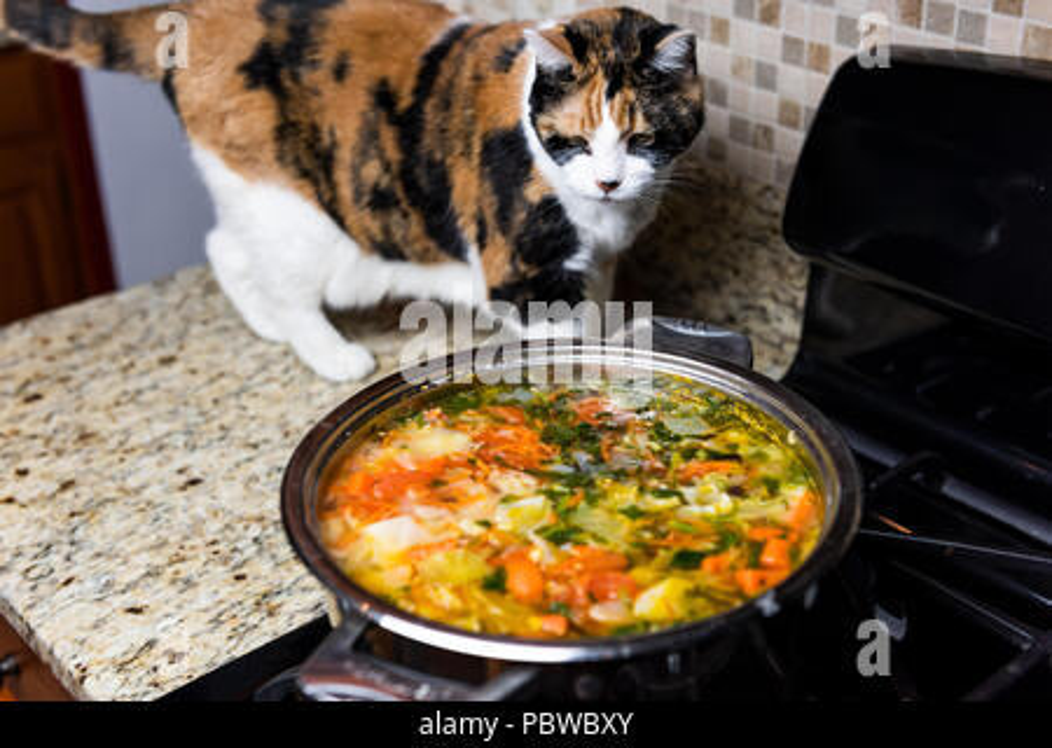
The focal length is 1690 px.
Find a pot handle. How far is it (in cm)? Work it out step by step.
Location: (389, 676)
Edges: (305, 665), (524, 686)
Size in the image = sqrt((524 - 305)**2 + (686 - 665)**2) = 220 px
True size ~ 10.4 cm
Depth = focal length * true size / size in the image = 1690 * 10.4 / 220 = 79.9 cm
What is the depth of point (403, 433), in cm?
100.3
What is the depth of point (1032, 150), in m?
0.987
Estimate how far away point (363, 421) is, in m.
0.984
